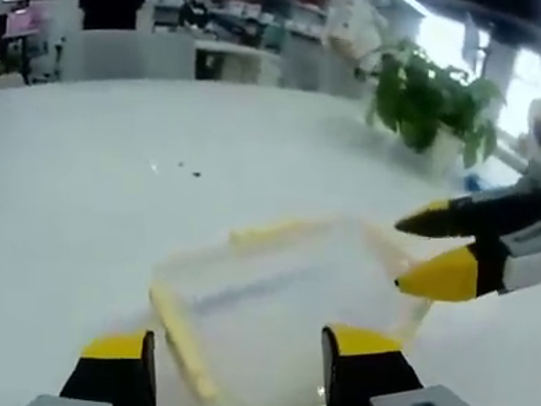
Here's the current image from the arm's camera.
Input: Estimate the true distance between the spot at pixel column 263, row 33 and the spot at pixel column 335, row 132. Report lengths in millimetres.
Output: roughly 4090 millimetres
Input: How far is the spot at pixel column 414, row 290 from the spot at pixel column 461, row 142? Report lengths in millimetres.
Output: roughly 574 millimetres
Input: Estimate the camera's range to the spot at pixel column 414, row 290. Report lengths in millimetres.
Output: roughly 155 millimetres
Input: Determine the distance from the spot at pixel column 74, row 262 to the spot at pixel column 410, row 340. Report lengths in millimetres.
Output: roughly 319 millimetres
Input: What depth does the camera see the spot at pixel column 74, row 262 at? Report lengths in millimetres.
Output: roughly 219 millimetres
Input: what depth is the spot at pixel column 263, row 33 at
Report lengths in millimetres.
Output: roughly 4034 millimetres
